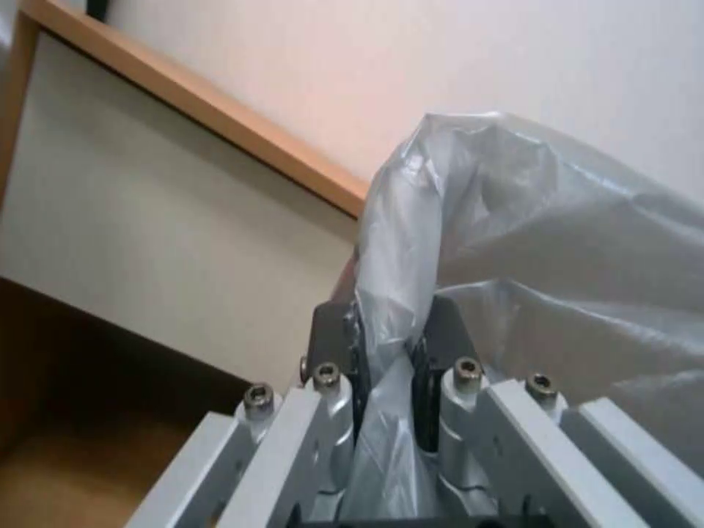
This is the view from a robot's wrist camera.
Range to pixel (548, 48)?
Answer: about 21.2 inches
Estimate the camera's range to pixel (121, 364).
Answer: about 22.7 inches
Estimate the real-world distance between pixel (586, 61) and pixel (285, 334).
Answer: about 21.3 inches
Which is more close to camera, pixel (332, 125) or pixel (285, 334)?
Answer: pixel (285, 334)
